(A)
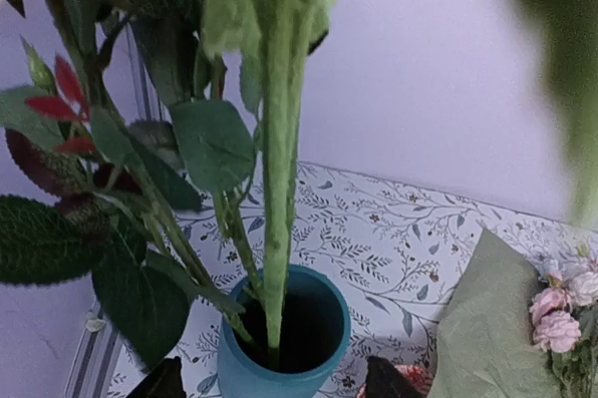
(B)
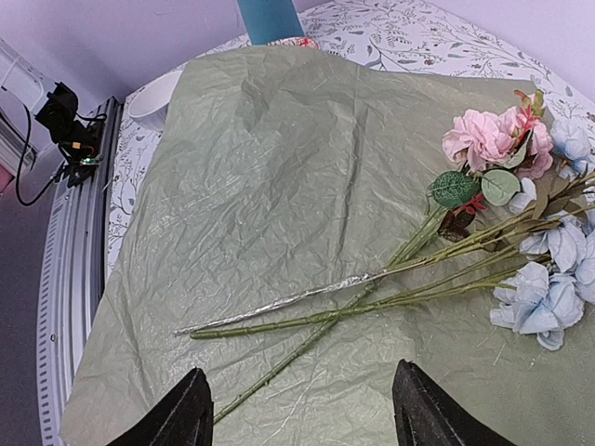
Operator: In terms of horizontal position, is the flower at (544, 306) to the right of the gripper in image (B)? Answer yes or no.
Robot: yes
